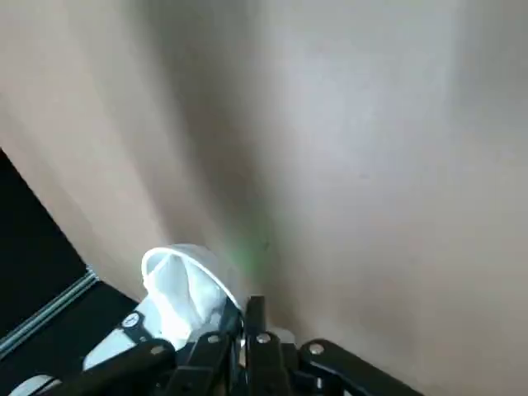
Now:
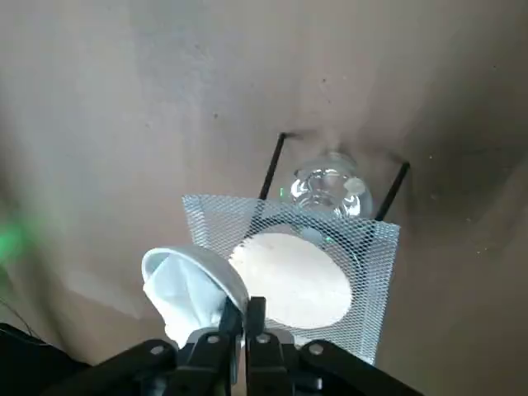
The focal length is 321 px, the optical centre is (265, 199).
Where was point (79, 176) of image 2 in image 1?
[375, 201]
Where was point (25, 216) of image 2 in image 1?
[275, 257]
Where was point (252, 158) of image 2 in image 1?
out of view
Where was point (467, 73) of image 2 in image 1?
out of view
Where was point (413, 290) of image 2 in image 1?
out of view
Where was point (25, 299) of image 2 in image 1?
hidden
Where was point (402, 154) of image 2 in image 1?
out of view
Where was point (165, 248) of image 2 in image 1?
moved
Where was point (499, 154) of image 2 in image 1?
out of view
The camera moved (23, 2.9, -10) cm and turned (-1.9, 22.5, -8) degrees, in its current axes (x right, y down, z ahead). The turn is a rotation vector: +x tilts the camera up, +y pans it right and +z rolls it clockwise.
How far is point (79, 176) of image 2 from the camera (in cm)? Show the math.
Match in image 1: (375, 201)
Lens distortion: small
Corrected for the turn = (375, 201) rotated by (1.9, -22.5, 8) degrees = (245, 196)
Parallax in x = 245 - 79 = 166 px
Pixels from centre = 245 - 265 = -20 px
Depth = (focal length * move right - pixels from centre * move ahead) / parallax = (321 * 23 - (-20) * (-10)) / 166 = (7383 - 200) / 166 = 7183 / 166 = 43.3 cm
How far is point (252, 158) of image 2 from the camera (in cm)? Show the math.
Match in image 1: out of view, so can't triangulate
Estimated depth ≈ 31.9 cm
